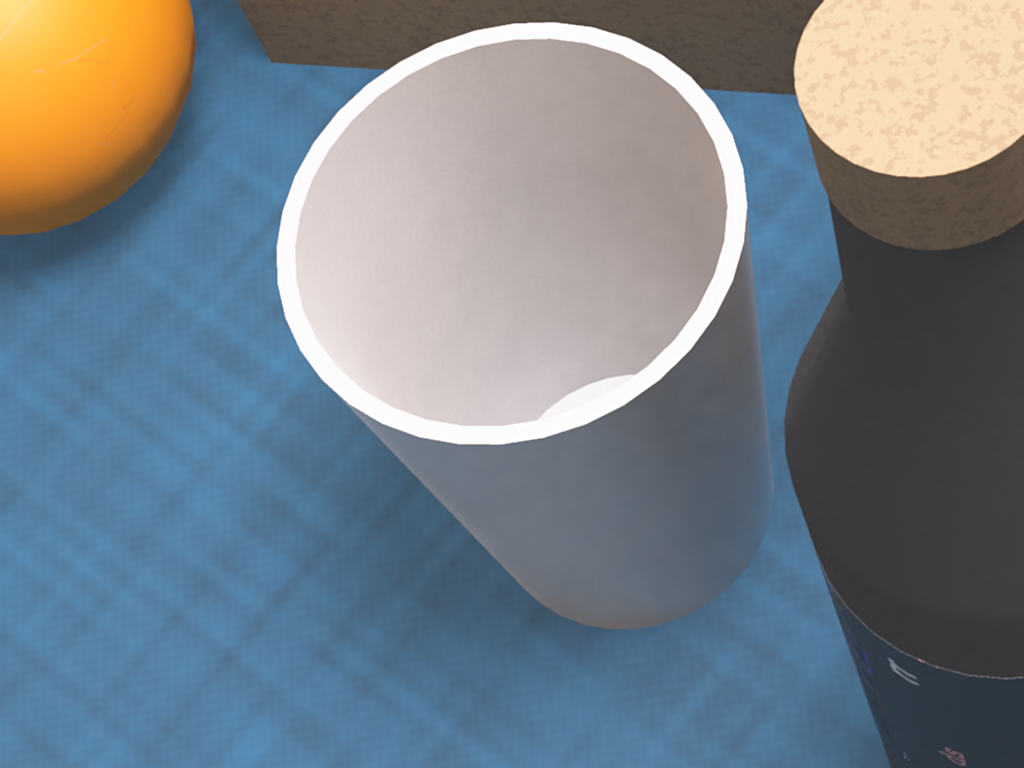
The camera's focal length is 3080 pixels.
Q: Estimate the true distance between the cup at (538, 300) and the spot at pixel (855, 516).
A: 16.7 centimetres
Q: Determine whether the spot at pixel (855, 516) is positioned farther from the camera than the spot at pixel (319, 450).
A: no
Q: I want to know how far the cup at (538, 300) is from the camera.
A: 57.6 centimetres
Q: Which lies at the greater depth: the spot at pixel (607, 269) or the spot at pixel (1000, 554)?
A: the spot at pixel (607, 269)
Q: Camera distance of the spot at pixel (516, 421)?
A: 59.5 centimetres
